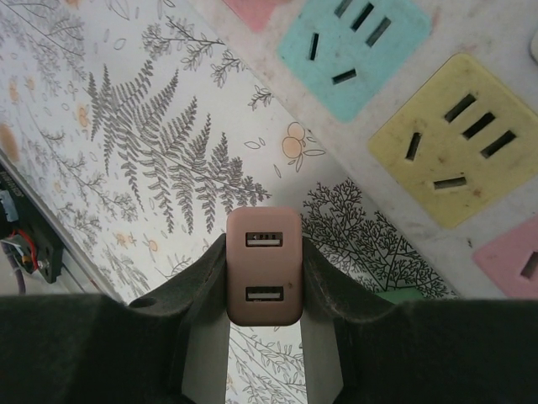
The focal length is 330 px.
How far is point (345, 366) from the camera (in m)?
0.06
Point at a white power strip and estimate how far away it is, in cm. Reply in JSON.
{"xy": [479, 34], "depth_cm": 7.5}
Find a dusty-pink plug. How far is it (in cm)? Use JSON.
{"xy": [264, 282], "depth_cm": 11.1}
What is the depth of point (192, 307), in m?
0.07
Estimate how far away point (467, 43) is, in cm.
7.7
